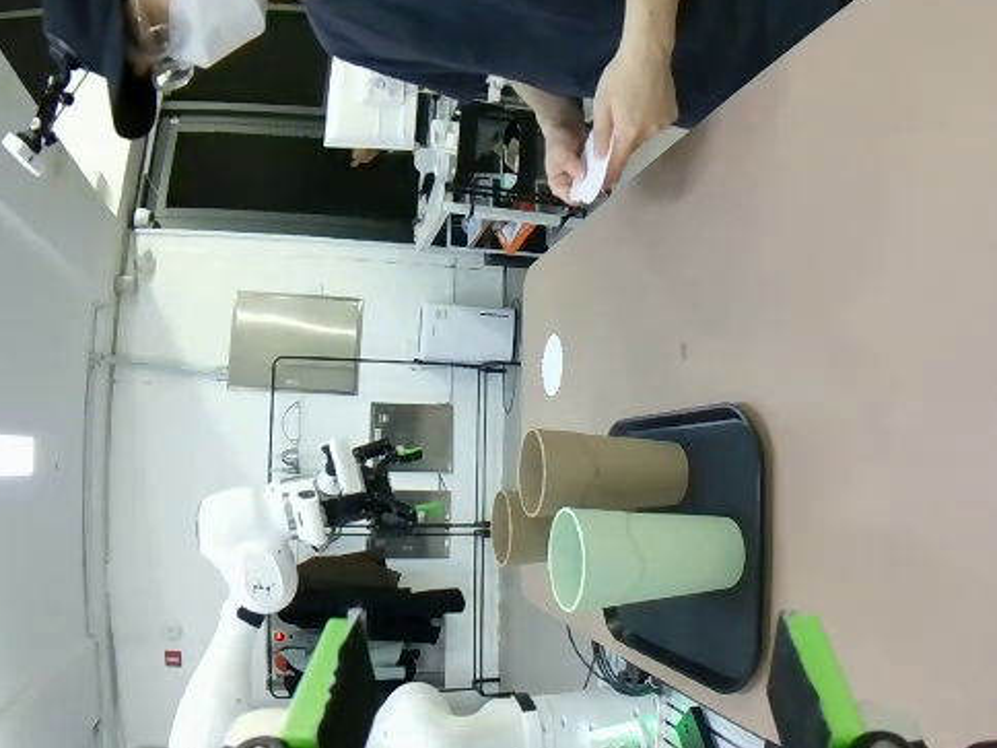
Q: Across, is the mint cup at (612, 557) bigger than 4 inches?
A: No.
Q: So how far away from us is the tan cup at (565, 468) in this picture? No need to be exact.
A: ~27 inches.
Q: Which is closer to the camera if you compare the tray and the small white round disc?
A: The tray.
Q: How long do you think the mint cup at (612, 557) is? No need to be exact.
A: ~7 inches.
